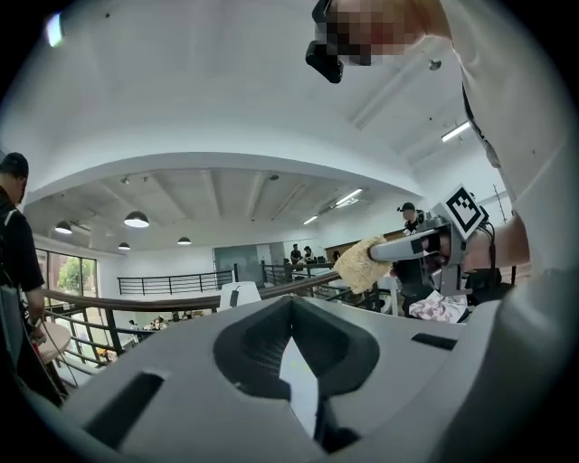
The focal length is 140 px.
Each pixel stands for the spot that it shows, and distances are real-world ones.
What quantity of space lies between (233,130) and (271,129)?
445mm

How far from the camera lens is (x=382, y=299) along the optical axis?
2.024 meters

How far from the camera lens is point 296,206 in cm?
604.3

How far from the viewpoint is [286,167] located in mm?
1446

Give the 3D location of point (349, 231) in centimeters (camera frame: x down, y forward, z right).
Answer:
(4.0, 564.3, 256.3)

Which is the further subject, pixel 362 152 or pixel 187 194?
pixel 187 194

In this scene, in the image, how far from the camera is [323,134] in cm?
175.7

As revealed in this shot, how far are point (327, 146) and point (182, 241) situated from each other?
563.3 cm

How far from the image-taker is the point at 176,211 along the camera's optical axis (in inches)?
173.48

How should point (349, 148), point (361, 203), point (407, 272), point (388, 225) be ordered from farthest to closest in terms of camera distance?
point (361, 203) → point (388, 225) → point (349, 148) → point (407, 272)

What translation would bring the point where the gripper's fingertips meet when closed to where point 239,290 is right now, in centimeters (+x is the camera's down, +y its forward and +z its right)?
(18.7, 38.6, -21.0)

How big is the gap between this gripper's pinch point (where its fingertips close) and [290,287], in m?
1.032

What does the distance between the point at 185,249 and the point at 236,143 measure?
6.140m

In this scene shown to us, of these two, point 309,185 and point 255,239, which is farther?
point 255,239

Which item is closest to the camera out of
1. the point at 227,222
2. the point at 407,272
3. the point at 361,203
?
the point at 407,272

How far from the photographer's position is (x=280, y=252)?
6.418 m

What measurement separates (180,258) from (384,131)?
841.1 centimetres

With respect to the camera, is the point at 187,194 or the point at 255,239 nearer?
the point at 187,194

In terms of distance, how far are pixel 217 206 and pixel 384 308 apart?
601.8 cm

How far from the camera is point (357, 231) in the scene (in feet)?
17.430

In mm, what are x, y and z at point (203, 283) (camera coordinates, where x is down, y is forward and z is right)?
(2429, 5356, -3963)

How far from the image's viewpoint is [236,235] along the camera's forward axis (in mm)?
6277

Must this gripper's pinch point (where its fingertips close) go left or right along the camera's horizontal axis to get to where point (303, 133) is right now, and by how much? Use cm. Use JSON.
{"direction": "right", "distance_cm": 16.4}

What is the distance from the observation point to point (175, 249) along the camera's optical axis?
5039 mm

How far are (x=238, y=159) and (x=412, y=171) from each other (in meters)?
4.849

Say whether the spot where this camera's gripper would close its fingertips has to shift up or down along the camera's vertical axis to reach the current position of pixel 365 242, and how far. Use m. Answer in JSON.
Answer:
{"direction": "up", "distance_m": 0.033}

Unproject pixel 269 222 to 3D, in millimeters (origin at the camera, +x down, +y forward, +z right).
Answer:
(-374, 6974, -1101)
